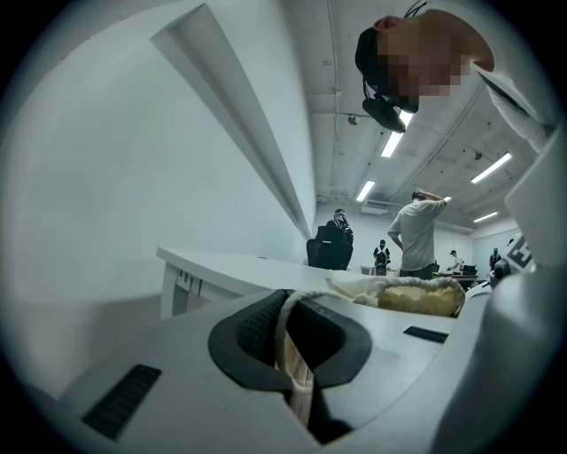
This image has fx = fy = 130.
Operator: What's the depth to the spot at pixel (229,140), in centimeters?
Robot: Roughly 63.8 centimeters.
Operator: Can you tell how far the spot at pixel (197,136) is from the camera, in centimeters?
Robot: Somewhere near 44.5 centimeters.
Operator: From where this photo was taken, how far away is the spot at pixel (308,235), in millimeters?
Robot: About 4369 millimeters.
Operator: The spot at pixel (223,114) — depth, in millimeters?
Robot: The spot at pixel (223,114) sits about 543 millimeters away.
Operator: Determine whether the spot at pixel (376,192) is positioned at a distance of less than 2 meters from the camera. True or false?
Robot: False.
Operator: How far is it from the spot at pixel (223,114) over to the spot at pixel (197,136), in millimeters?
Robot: Estimated: 225 millimeters.
